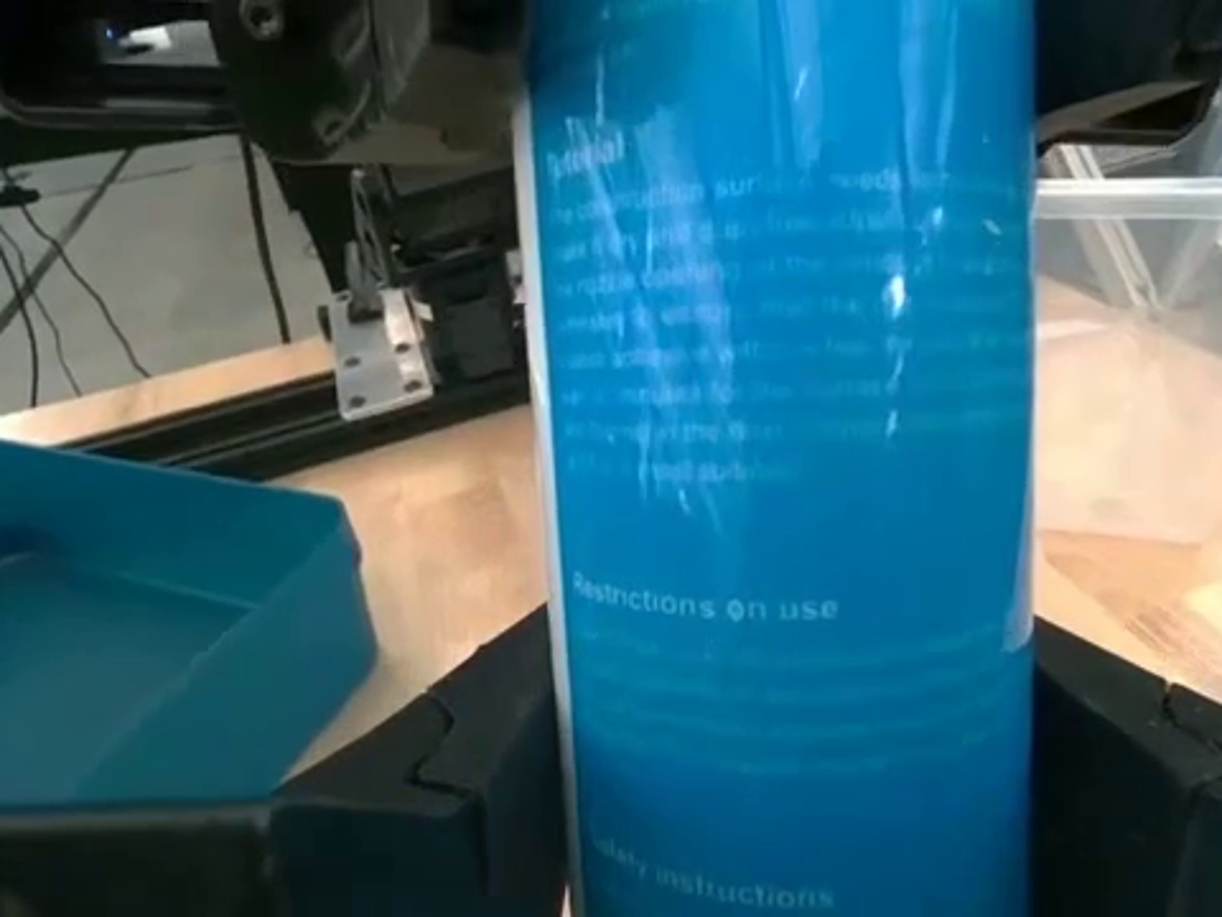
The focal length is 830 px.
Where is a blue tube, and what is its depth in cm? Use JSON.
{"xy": [775, 143], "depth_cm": 6.0}
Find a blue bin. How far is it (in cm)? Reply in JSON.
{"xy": [120, 648], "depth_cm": 34.1}
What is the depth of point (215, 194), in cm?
386.9
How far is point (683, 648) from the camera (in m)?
0.067
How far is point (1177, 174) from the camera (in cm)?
42.7
